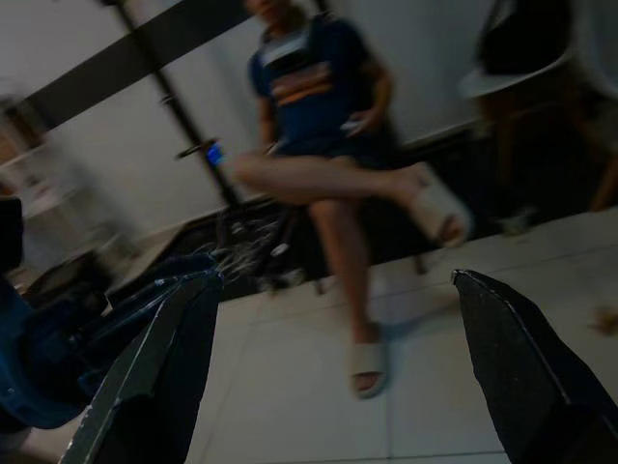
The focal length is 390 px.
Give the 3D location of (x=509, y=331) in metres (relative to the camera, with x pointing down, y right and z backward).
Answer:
(0.023, 0.043, -0.084)

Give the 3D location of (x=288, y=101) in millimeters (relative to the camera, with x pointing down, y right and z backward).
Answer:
(-405, -64, -1293)

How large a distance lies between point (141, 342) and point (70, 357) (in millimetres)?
163

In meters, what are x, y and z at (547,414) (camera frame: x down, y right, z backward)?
(0.034, 0.043, -0.070)

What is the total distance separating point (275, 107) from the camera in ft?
4.508

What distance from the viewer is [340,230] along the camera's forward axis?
1.000 m

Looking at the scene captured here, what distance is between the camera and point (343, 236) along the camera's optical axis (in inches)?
39.64

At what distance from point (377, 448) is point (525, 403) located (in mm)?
999

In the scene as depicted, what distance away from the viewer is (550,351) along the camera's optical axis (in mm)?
74

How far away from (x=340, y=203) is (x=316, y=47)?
0.556 meters

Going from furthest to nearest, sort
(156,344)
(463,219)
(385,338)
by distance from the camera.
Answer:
(385,338), (463,219), (156,344)

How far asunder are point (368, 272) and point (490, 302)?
100.4 centimetres

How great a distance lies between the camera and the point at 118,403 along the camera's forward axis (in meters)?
0.065

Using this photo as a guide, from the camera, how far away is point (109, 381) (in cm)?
7.1

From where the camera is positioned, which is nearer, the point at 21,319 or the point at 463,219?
the point at 21,319

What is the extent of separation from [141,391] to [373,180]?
0.912 m

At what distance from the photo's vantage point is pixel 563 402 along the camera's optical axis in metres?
0.066

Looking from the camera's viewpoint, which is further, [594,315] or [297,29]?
[297,29]

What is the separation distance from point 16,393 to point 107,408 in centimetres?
16.9

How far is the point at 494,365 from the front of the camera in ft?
0.295

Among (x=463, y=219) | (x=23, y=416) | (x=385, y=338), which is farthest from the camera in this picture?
(x=385, y=338)

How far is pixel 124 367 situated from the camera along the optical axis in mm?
73

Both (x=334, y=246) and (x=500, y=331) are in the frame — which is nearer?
(x=500, y=331)
